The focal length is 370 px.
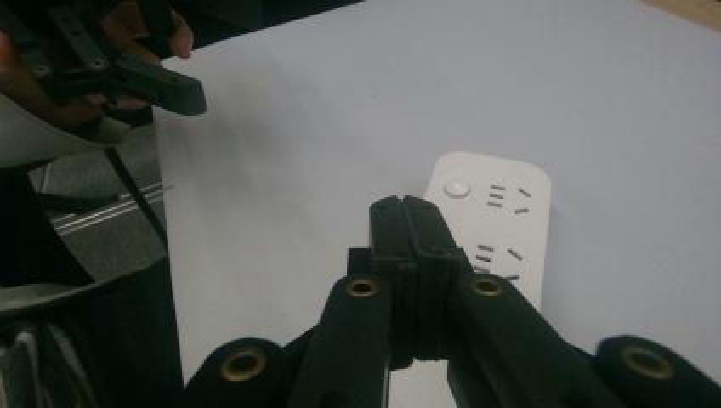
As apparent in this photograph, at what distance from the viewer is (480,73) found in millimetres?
343

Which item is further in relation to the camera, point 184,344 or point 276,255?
point 276,255

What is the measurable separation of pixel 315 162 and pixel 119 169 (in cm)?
28.0

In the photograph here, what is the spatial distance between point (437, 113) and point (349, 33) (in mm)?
174

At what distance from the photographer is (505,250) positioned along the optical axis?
188 mm

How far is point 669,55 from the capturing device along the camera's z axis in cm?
33.0

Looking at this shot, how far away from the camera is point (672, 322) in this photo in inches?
7.44

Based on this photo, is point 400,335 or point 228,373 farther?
point 400,335

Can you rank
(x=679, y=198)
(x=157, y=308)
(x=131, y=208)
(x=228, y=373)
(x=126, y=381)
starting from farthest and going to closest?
(x=131, y=208) → (x=157, y=308) → (x=126, y=381) → (x=679, y=198) → (x=228, y=373)

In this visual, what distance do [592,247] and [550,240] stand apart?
24 mm

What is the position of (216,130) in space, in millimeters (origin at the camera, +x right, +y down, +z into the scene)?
(-127, -66, 328)

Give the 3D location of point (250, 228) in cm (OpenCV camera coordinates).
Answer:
(-7.5, 1.7, 25.4)

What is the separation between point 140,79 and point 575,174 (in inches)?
10.83

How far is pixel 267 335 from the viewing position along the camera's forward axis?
20.5 centimetres

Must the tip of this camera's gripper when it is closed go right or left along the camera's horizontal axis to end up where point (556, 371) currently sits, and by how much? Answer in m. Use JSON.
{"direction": "right", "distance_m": 0.018}

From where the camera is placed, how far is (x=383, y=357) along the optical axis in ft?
0.177

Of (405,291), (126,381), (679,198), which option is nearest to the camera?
(405,291)

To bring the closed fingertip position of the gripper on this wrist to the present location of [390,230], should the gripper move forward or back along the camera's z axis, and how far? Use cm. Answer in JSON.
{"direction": "back", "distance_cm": 2.4}

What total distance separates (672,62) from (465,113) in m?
0.194

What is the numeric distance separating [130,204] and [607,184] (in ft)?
4.554

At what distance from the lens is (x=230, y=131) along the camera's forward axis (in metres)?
0.324

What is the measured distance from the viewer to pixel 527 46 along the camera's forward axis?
364mm

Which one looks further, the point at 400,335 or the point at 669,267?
the point at 669,267

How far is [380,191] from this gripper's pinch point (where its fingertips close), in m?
0.153

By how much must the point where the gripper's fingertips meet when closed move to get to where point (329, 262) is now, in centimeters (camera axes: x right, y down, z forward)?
(-2.8, 3.0, 11.9)

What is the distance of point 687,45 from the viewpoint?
1.102 ft

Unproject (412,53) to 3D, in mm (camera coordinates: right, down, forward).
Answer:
(54, -154, 377)
